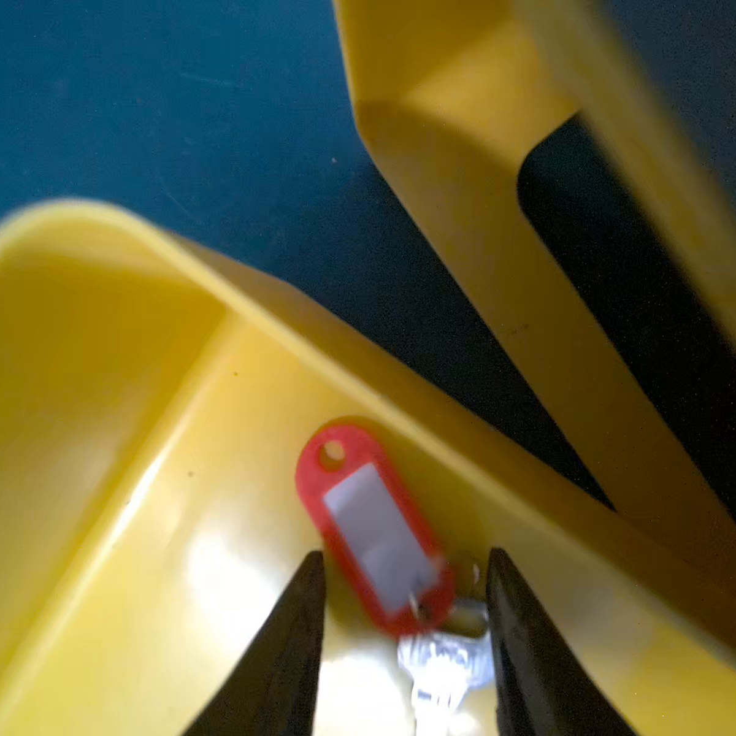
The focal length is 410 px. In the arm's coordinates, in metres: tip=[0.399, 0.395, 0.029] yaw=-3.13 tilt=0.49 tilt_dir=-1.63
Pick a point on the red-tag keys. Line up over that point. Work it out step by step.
Red-tag keys: at (376, 529)
Spot straight below the gripper: (398, 583)
Gap right in the picture: about -0.006 m
Gap up in the picture: about 0.012 m
Picture right, in the arm's axes = (cos(yaw), sin(yaw)) = (cos(-3.13), sin(-3.13)) = (-1.000, -0.012)
Picture up, in the arm's axes = (-sin(yaw), cos(yaw)) = (0.012, -1.000)
Move = gap right * picture right + gap up * picture up = -0.006 * (-1.000, -0.012) + 0.012 * (0.012, -1.000) = (0.006, -0.012) m
Goal = tip + move = (0.399, 0.395) + (0.006, -0.012) = (0.405, 0.383) m
Length of the move = sqrt(0.006^2 + (-0.012)^2) = 0.013 m
Already lined up (within 0.02 m)? 0.013 < 0.02, so yes
